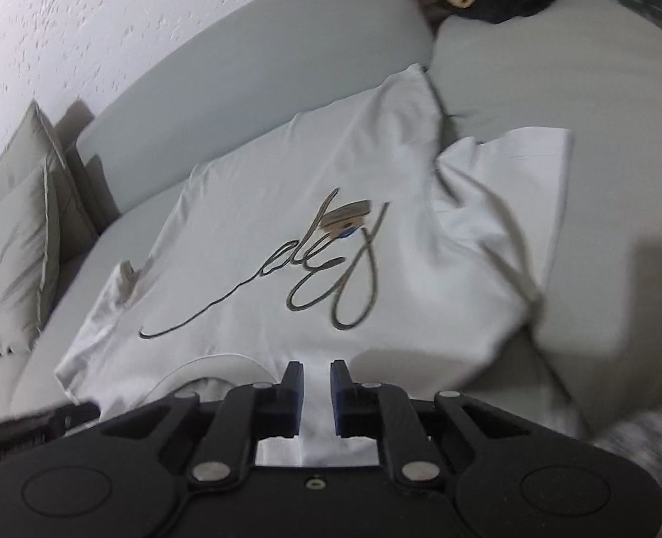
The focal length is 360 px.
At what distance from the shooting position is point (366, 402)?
0.308ft

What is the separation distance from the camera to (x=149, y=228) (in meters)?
0.544

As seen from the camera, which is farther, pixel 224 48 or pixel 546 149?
pixel 224 48

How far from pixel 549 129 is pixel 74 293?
0.769 meters

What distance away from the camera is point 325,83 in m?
0.528

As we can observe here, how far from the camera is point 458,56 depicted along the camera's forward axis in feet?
1.237

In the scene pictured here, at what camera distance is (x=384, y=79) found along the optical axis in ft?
1.627

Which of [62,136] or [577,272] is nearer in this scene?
[577,272]

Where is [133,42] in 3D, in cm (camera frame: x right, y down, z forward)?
(-44.8, -53.3, 60.8)

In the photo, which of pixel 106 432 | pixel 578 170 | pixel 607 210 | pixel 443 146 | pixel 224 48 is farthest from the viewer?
pixel 224 48

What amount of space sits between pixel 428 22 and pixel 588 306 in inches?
20.38

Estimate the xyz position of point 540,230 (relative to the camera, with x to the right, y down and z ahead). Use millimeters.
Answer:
(129, -25, 191)

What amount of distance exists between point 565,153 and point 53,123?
3.904 feet

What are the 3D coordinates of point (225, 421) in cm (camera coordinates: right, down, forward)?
(-2.4, 3.4, 7.3)

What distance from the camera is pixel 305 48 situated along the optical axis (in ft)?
1.663

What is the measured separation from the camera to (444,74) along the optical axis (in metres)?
0.404

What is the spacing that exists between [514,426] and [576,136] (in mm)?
214

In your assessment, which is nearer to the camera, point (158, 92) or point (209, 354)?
point (209, 354)

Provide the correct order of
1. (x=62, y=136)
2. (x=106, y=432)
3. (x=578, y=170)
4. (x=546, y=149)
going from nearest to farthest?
1. (x=106, y=432)
2. (x=578, y=170)
3. (x=546, y=149)
4. (x=62, y=136)

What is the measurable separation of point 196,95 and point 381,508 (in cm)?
70.6

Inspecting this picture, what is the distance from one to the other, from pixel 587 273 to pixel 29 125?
3.571ft

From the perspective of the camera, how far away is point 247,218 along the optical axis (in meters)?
0.385

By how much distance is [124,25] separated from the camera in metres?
0.569
